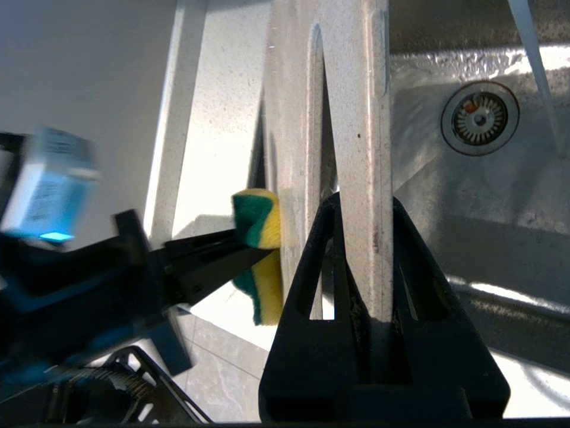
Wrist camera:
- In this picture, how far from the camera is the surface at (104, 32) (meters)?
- Close to 0.576 m.
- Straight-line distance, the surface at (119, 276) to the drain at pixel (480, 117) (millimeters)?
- I'd say 543 mm.
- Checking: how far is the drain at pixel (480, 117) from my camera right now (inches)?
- Depth: 22.3 in.
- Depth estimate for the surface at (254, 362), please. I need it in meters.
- Roughly 1.646 m.
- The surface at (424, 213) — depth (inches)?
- 23.9 in.
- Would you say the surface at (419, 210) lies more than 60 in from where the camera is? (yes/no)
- No
